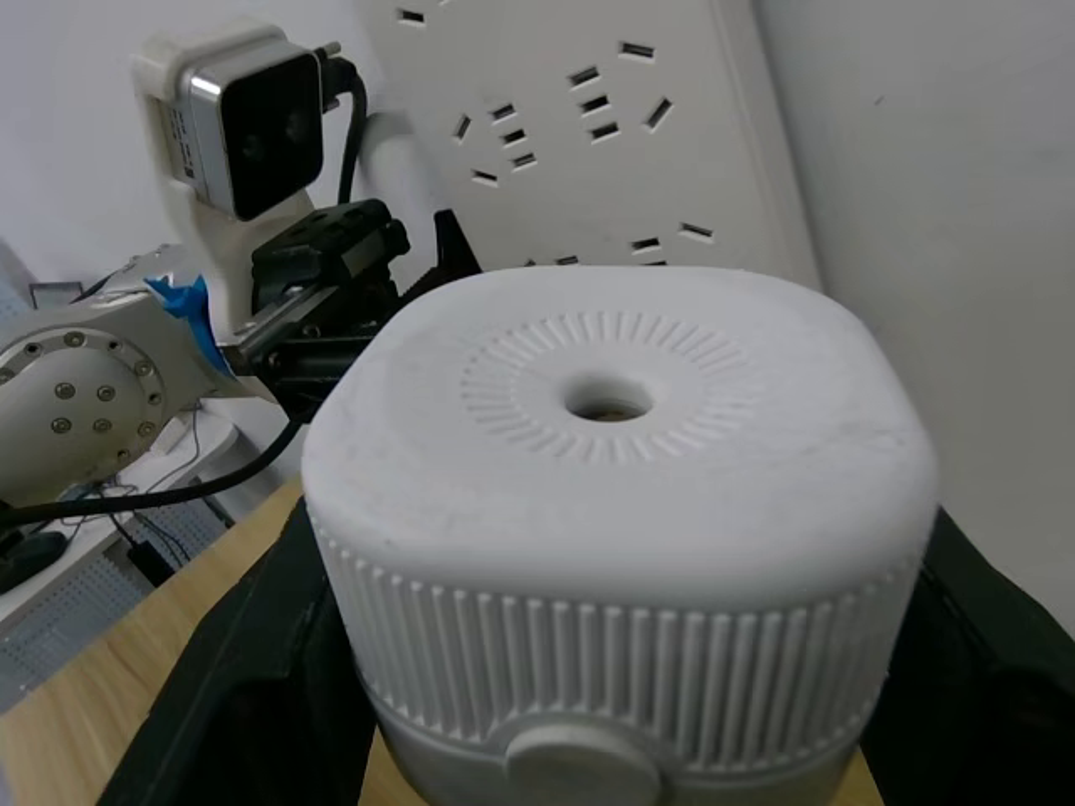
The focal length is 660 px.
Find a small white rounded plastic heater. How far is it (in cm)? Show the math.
Location: (622, 499)
Opposite edges: (316, 535), (928, 535)
Apparent size = 928 − 316 = 612 px
Real size ≈ 5.4 cm
Depth = focal length × real size ÷ apparent size = 660 × 5.4 ÷ 612 = 5.8 cm
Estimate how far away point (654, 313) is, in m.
0.07
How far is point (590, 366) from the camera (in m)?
0.07
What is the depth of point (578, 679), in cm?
5.6
